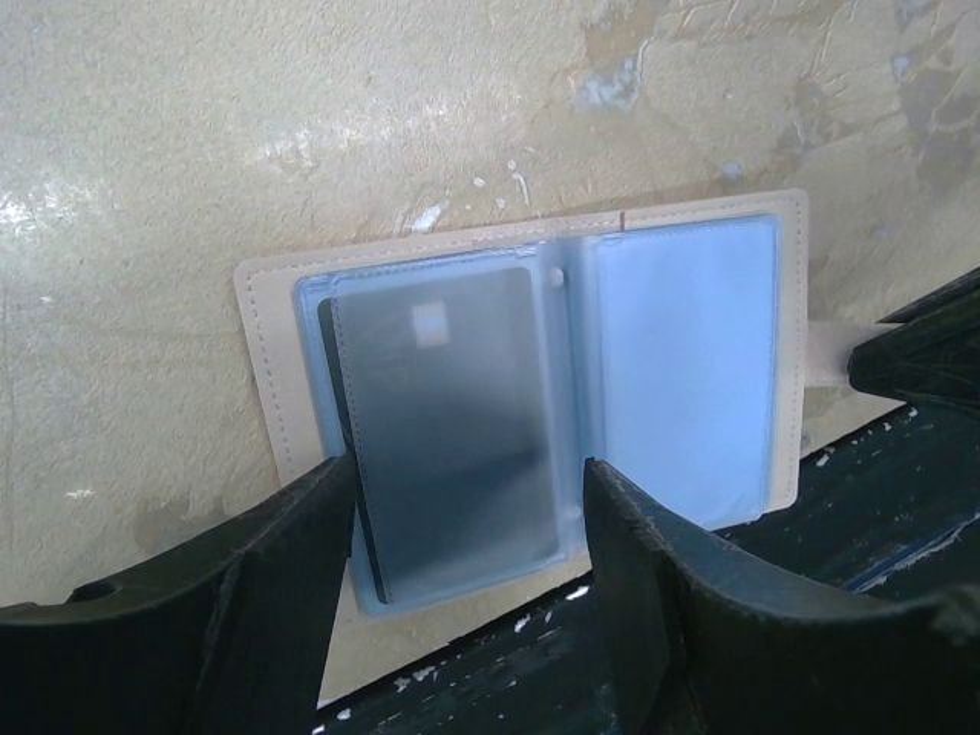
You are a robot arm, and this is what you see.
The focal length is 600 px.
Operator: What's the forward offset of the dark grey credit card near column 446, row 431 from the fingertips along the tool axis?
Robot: approx. 0.013 m
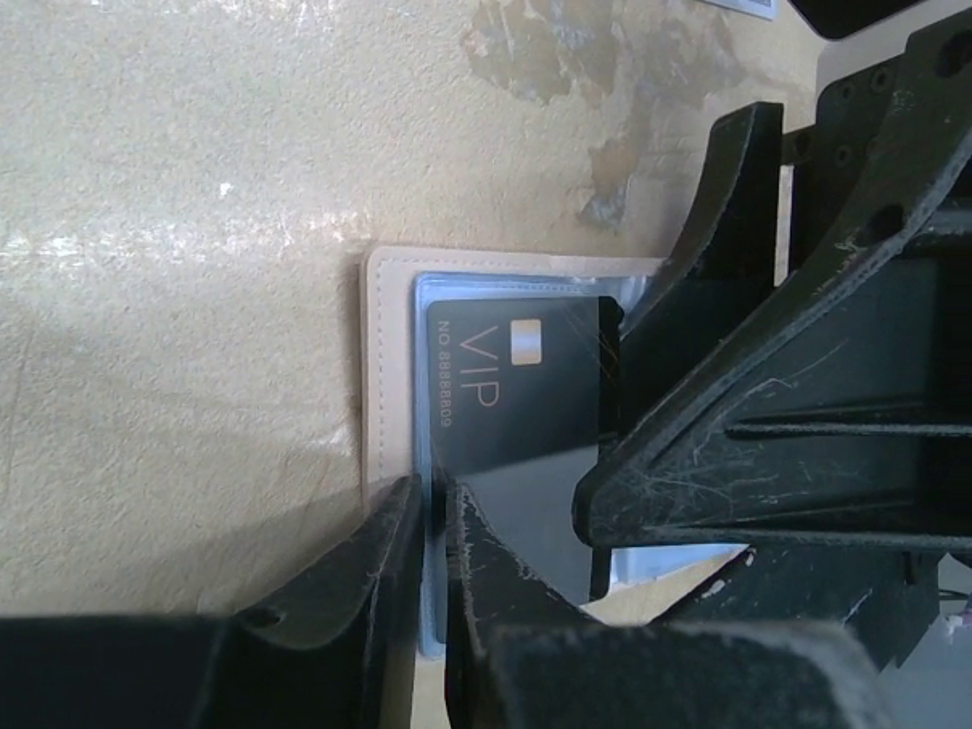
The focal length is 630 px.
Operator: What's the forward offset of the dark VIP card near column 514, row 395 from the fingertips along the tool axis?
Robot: approx. 0.023 m
